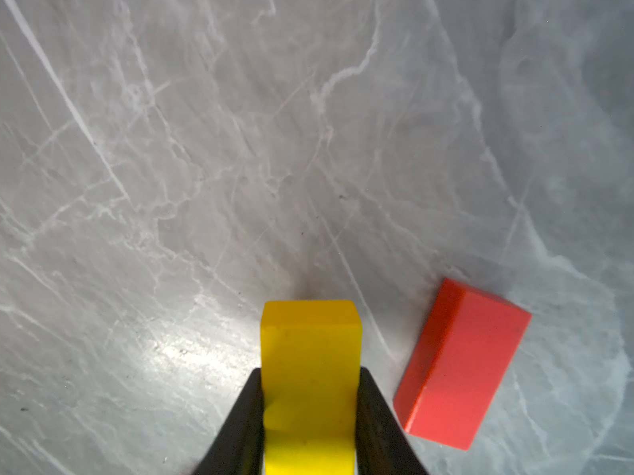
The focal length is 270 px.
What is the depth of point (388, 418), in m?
0.069
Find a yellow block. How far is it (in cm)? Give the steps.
Location: (310, 331)
Edges: (262, 387), (357, 387)
Apparent size = 357 - 262 = 95 px
Real size ≈ 2.9 cm
Depth = focal length * real size / apparent size = 270 * 2.9 / 95 = 8.2 cm
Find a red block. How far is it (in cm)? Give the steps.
Location: (472, 334)
Edges: (427, 439), (489, 294)
Apparent size = sqrt((489 - 427)^2 + (439 - 294)^2) = 158 px
Real size ≈ 6.1 cm
Depth = focal length * real size / apparent size = 270 * 6.1 / 158 = 10.4 cm
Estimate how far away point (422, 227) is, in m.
0.112
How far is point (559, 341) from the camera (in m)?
0.121
